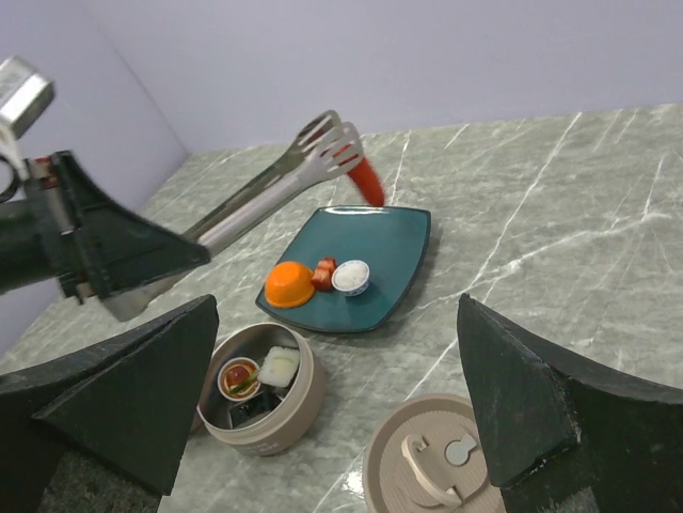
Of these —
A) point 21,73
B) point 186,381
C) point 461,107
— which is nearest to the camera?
point 186,381

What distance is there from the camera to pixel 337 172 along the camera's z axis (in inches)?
15.87

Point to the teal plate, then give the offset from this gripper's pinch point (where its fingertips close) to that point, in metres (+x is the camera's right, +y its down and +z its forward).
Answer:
[400,251], offset (0.063, -0.021, 0.324)

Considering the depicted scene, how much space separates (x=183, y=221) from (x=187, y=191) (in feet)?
0.348

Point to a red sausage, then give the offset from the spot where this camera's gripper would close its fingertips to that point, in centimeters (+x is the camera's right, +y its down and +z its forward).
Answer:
(368, 180), offset (2.5, -9.5, 28.6)

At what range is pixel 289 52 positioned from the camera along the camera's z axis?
674 millimetres

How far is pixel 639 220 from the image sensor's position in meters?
0.406

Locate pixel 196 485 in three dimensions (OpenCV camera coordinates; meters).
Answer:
(-0.142, 0.215, 0.386)

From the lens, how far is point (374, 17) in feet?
1.888

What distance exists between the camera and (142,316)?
59.9cm

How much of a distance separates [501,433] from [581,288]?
1.074 ft

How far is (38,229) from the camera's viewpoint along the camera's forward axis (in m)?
0.263

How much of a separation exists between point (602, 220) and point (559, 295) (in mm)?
103

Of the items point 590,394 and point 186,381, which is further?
point 186,381

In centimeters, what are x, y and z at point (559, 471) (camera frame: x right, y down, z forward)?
(3.8, 3.9, 7.4)

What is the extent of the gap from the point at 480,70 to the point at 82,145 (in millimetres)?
717

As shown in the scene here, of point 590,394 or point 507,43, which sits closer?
point 590,394

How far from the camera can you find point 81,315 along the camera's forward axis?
0.659 m

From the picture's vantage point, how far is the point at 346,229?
53.9 cm
